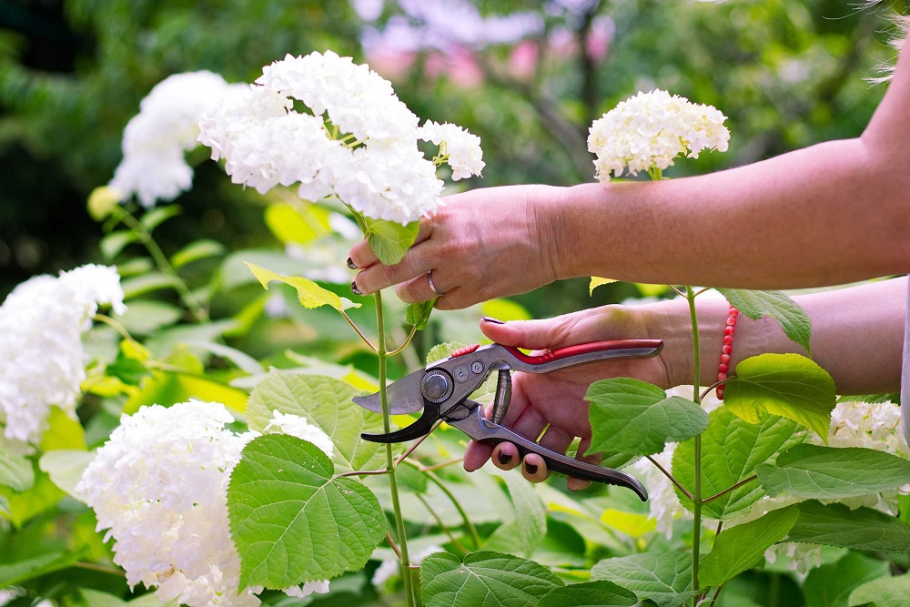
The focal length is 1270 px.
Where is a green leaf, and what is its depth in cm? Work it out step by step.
Position in the image: (298, 514)
Edges: (237, 467), (362, 565)
Apparent size = sqrt((362 - 237)^2 + (565 - 467)^2) = 159 px
Actual size: about 9.7 cm
Depth = focal length * actual size / apparent size = 1270 * 9.7 / 159 = 77.5 cm
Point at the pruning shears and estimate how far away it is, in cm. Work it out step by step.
Position in the image: (469, 413)
Edges: (354, 399), (657, 353)
Apparent size = sqrt((657 - 354)^2 + (399 - 353)^2) = 306 px
Actual size: about 20.4 cm
Depth = focal length * actual size / apparent size = 1270 * 20.4 / 306 = 84.7 cm
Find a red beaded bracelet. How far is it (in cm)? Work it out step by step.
Position in the image: (726, 349)
Edges: (719, 399), (733, 308)
Apparent size = sqrt((733 - 719)^2 + (399 - 308)^2) = 92 px
Actual size: about 6.5 cm
Depth = focal length * actual size / apparent size = 1270 * 6.5 / 92 = 89.7 cm
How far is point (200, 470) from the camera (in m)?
0.812
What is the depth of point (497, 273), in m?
0.781
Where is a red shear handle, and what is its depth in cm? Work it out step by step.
Position in the image: (585, 354)
Edges: (512, 365), (662, 345)
Apparent size = sqrt((662 - 512)^2 + (365 - 345)^2) = 151 px
Actual size: about 10.0 cm
Depth = focal length * actual size / apparent size = 1270 * 10.0 / 151 = 84.1 cm
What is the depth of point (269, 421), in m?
0.864
